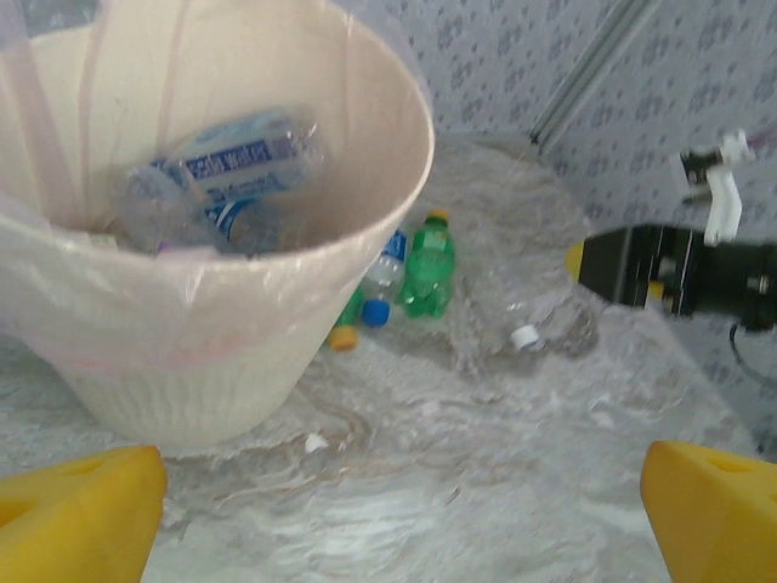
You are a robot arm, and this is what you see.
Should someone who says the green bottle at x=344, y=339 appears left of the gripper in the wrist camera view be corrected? no
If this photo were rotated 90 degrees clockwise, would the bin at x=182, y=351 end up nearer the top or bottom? top
